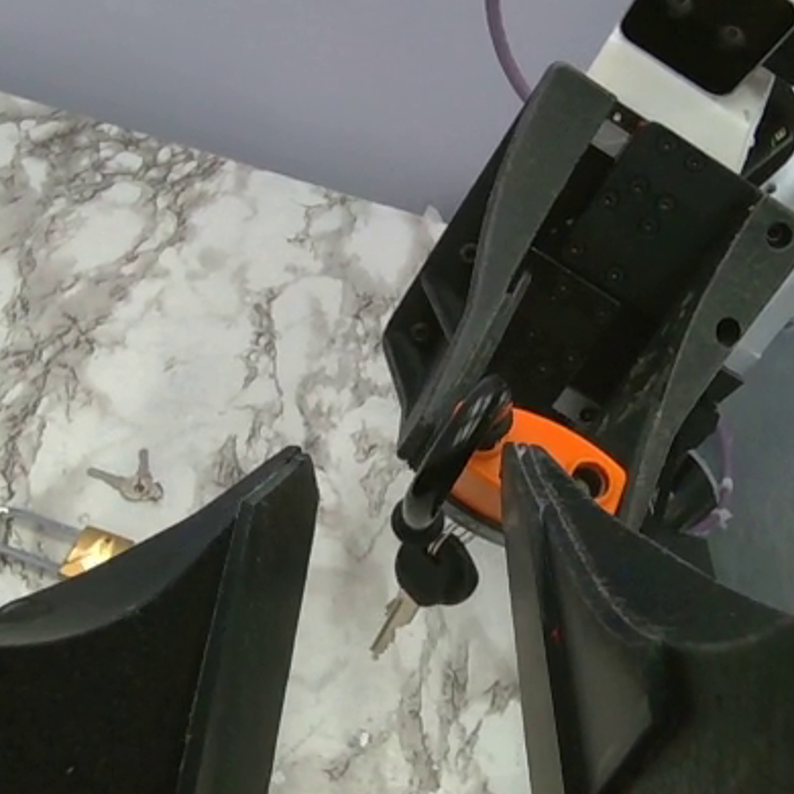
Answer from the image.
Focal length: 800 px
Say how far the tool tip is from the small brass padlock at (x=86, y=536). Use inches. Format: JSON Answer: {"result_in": 12.6}
